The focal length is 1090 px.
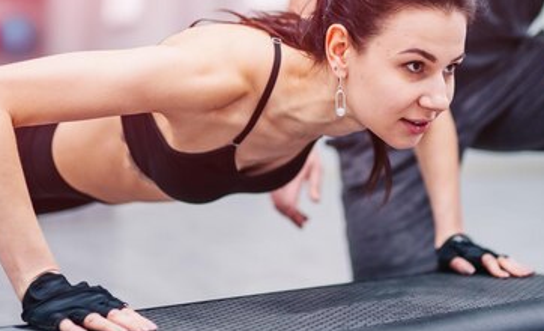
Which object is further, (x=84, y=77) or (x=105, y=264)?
(x=105, y=264)

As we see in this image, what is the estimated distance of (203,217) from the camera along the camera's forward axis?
4.34 metres

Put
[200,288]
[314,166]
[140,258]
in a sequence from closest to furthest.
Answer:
[314,166], [200,288], [140,258]

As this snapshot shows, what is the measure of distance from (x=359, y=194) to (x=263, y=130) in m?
0.54

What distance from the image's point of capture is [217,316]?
124cm

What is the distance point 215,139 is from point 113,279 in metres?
1.36

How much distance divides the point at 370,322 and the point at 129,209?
137 inches

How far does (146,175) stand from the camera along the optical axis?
5.20ft

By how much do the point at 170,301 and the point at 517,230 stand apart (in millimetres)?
1702

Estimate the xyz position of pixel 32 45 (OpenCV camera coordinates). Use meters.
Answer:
(-2.34, -1.17, 10.77)

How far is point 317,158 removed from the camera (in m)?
1.81

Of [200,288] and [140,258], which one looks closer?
[200,288]

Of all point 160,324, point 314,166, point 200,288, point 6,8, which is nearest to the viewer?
point 160,324

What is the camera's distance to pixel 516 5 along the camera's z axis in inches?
78.5

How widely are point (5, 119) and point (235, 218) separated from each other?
3.08 meters

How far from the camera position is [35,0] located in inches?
450

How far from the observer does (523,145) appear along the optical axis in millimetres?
2020

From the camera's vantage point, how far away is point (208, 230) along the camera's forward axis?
384 cm

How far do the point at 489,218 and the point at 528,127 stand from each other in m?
2.19

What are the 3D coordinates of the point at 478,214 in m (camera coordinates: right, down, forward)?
(0.82, 0.19, 4.27)

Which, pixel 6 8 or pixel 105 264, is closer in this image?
pixel 105 264

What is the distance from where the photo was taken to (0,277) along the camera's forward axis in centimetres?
279

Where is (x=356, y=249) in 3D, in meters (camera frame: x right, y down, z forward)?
(0.15, 0.15, 1.94)
